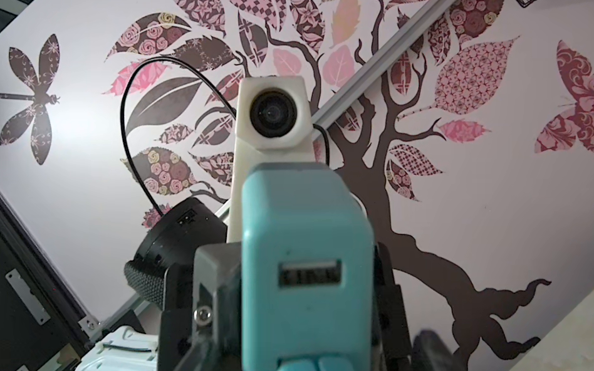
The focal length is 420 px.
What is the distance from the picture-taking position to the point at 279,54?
68.6cm

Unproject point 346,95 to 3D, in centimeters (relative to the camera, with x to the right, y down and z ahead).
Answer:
(8.0, -13.7, 66.0)

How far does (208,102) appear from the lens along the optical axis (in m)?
0.70

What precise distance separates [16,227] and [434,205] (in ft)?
2.30

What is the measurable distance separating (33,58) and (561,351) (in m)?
0.92

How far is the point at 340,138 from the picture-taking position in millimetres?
701

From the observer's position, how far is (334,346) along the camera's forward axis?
0.287ft

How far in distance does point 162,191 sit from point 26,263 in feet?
0.80

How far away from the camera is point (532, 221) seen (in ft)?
2.25

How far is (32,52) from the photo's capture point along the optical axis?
72.2 cm

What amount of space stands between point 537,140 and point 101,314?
0.77 metres

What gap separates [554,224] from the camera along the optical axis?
0.68m

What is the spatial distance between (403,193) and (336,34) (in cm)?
27.3

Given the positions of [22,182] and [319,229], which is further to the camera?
[22,182]

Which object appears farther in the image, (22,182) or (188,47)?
(22,182)

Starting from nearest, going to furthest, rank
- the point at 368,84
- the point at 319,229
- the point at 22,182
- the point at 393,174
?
the point at 319,229 → the point at 368,84 → the point at 393,174 → the point at 22,182

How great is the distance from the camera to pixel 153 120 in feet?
2.35

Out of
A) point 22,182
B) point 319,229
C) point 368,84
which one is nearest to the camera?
point 319,229

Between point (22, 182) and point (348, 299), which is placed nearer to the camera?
point (348, 299)

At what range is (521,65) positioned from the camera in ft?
2.16

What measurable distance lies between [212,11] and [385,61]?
302 millimetres

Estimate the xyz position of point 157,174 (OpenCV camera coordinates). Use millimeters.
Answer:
(-233, -22, 724)

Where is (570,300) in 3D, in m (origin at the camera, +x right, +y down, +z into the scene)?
(0.443, 0.169, 0.691)
